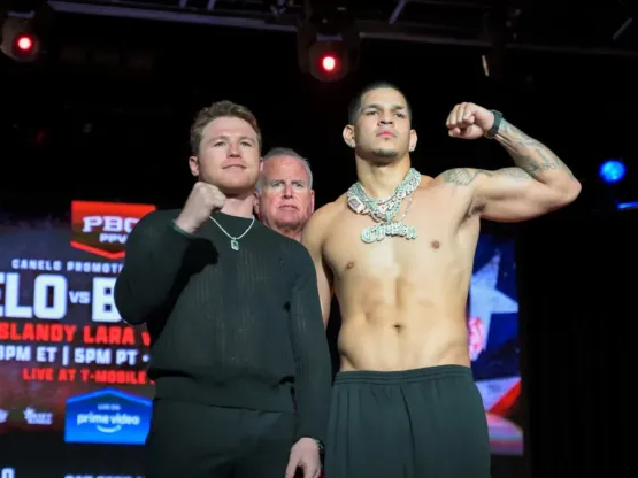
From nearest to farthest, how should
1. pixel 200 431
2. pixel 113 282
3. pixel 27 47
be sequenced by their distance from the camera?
1. pixel 200 431
2. pixel 27 47
3. pixel 113 282

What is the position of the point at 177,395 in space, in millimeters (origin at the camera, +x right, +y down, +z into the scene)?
(-373, 414, 2847)

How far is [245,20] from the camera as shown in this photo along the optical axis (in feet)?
21.9

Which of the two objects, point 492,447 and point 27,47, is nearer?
point 27,47

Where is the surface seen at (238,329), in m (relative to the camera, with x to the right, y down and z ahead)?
(-0.22, 0.24, 2.92)

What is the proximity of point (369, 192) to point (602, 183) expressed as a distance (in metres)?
4.67

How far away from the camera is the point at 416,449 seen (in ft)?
11.5

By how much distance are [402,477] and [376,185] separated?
1.02 metres

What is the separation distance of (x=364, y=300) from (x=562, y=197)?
0.81 metres

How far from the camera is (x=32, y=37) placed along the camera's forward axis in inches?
247

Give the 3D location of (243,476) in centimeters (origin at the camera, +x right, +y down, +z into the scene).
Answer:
(-20, 62, 281)

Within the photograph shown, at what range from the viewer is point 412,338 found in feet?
11.7

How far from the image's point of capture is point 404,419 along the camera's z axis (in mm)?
3519

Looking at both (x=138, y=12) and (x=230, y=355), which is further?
(x=138, y=12)

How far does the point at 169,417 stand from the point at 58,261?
477cm

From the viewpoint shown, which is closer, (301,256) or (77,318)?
(301,256)

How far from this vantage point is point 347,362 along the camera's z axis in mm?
3653

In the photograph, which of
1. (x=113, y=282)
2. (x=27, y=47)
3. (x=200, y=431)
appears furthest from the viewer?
(x=113, y=282)

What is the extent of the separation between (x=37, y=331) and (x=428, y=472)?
4425 mm

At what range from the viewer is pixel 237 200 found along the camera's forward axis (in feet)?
10.3

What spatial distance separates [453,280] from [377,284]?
26 centimetres

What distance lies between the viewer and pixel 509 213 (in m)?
3.87

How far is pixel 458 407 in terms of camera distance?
350 centimetres
